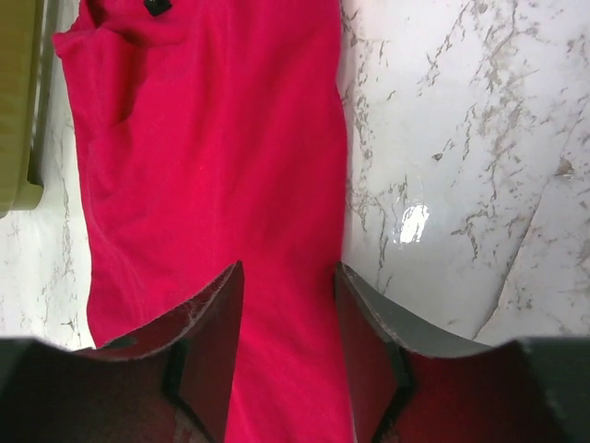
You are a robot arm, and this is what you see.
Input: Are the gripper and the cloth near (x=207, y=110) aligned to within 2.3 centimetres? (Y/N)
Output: N.
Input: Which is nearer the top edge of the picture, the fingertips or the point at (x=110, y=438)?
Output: The fingertips.
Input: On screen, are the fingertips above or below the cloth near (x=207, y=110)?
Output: Below.
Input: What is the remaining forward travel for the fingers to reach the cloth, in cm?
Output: 8.3
